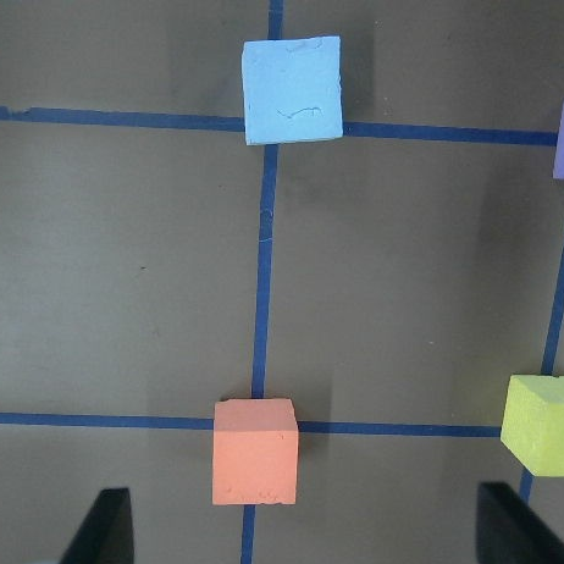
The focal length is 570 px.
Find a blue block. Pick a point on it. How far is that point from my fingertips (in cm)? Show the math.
Where the fingertips would meet: pixel (300, 497), depth ≈ 16.0 cm
Blue block: pixel (289, 76), depth ≈ 35.3 cm
Forward = object depth - fingertip depth = 35.3 - 16.0 = 19.3 cm
Right of the fingertips ≈ 0.8 cm
Down from the fingertips ≈ -19.3 cm
Distance = sqrt(forward^2 + right^2 + down^2) = sqrt(19.3^2 + 0.8^2 + (-19.3)^2) = 27.3 cm
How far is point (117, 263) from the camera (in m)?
0.437
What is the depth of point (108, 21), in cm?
39.7
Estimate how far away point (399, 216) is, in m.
0.435
